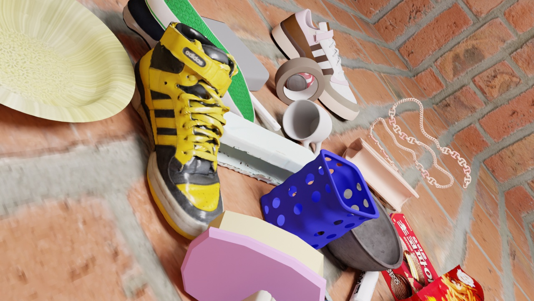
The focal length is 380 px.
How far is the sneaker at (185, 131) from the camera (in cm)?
40.9
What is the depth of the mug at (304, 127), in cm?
68.8
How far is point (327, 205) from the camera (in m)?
0.445
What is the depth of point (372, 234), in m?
0.539
